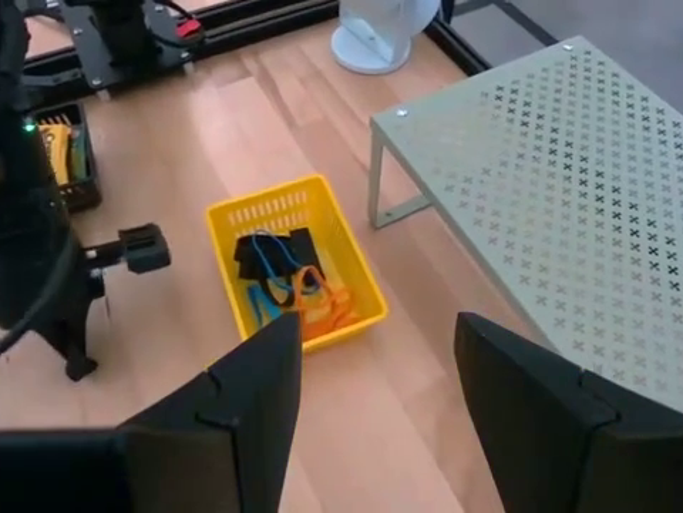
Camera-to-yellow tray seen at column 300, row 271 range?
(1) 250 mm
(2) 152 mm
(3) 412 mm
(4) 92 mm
3

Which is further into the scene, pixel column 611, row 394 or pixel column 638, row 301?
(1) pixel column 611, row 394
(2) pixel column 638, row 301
2

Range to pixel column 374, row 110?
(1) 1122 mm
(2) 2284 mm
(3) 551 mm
3

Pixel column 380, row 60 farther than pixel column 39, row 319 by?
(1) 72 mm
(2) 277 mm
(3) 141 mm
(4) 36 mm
2

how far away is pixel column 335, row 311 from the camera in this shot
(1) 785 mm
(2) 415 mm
2

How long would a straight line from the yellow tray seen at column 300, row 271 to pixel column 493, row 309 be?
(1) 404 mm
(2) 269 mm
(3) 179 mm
3

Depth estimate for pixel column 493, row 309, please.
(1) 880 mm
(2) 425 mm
2

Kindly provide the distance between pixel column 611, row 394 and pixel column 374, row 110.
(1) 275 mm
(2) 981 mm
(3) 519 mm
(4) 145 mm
3

